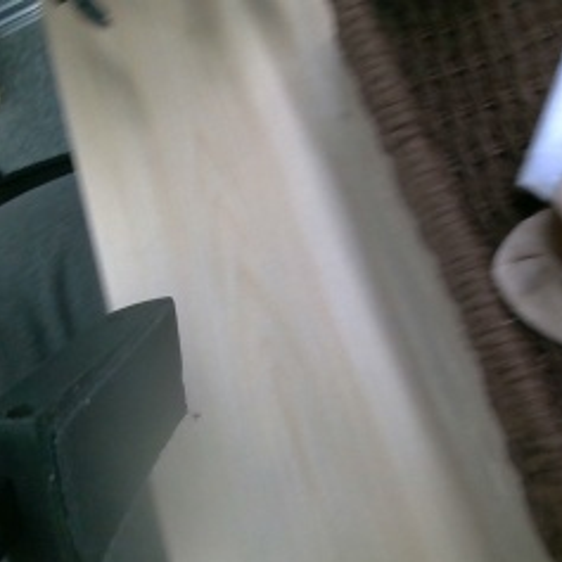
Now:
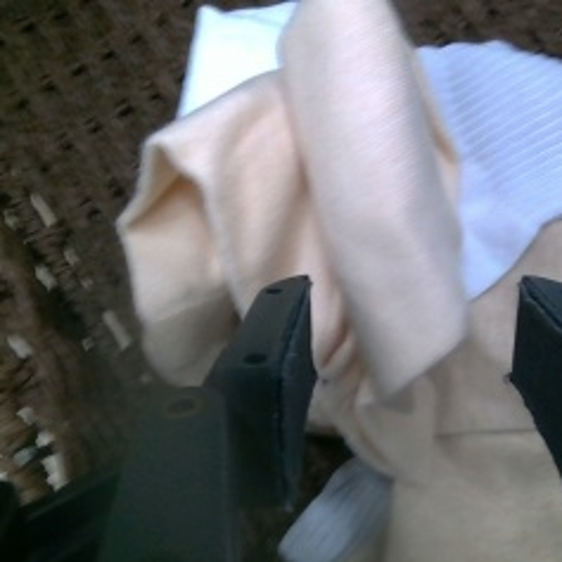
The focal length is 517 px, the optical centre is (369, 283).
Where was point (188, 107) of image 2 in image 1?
[556, 112]
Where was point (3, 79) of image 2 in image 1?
[404, 70]
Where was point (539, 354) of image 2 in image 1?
on the gripper
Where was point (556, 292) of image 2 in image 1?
on the gripper
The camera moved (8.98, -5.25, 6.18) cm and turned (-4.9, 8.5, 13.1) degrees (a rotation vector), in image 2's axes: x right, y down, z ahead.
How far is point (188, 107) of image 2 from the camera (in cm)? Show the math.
Same point in image 1: (556, 112)
Lens distortion: small
With the camera's turn undone = (556, 112) rotated by (4.9, -8.5, -13.1) degrees = (431, 39)
Shift in x = 431 - 188 = 243 px
Pixels from centre = 431 - 369 = 62 px
Depth = (focal length * move right - pixels from centre * move ahead) / shift = (517 * 8.98 - 62 * 6.18) / 243 = (4642.66 - 383.16) / 243 = 4259.5 / 243 = 17.5 cm
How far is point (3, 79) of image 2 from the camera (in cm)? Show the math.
Same point in image 1: (404, 70)
Lens distortion: small
With the camera's turn undone = (404, 70) rotated by (4.9, -8.5, -13.1) degrees = (271, 21)
Shift in x = 271 - 3 = 268 px
Pixels from centre = 271 - 369 = -98 px
Depth = (focal length * move right - pixels from centre * move ahead) / shift = (517 * 8.98 - (-98) * 6.18) / 268 = (4642.66 - (-605.64)) / 268 = 5248.3 / 268 = 19.6 cm
